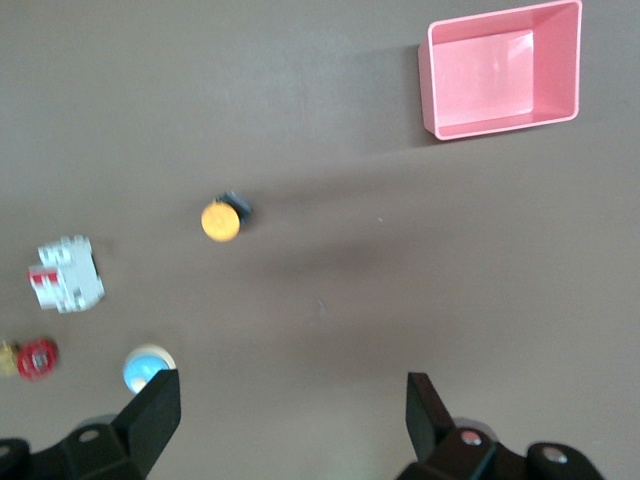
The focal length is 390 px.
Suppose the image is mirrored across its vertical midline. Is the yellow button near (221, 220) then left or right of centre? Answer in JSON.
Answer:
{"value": "right"}
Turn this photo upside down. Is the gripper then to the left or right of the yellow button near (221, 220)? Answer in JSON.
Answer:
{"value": "left"}
